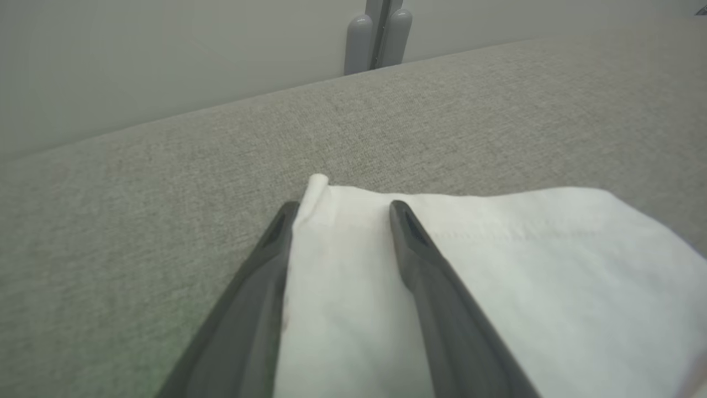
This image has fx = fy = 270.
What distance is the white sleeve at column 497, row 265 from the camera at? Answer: 9.6 centimeters.
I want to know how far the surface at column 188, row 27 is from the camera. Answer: 30.7 centimeters.
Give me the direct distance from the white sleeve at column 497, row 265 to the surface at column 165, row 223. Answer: 12.1 centimeters.
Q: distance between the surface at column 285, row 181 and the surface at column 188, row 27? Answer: 32.0 centimeters.
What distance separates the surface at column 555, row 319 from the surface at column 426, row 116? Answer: 10.2 centimeters.
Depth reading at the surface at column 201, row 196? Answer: 10.4 centimeters.
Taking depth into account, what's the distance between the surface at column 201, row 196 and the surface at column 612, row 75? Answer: 25.7 centimeters.
